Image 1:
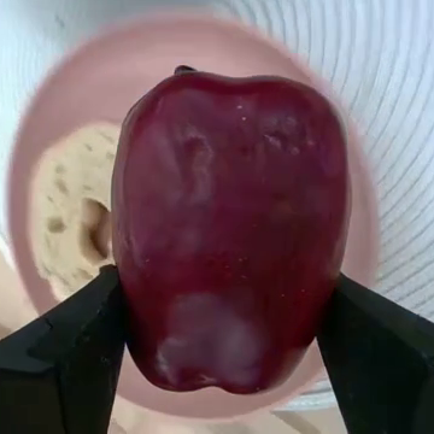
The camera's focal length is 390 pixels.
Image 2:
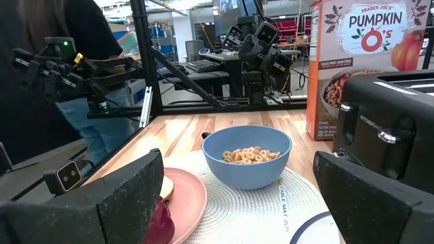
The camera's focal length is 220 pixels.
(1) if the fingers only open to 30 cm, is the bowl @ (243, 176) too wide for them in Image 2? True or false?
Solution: false
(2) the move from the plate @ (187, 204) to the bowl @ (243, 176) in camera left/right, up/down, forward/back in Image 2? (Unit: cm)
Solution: 8.3 right, then 4.6 up, then 1.5 back
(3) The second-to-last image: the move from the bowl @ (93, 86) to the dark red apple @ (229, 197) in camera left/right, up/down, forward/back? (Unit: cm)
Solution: 5.4 right, then 6.5 down, then 12.7 back
